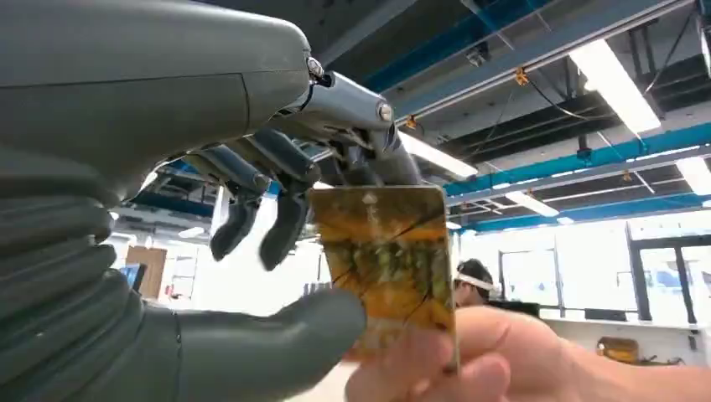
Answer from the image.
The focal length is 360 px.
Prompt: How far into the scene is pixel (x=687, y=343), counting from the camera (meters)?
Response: 1.84

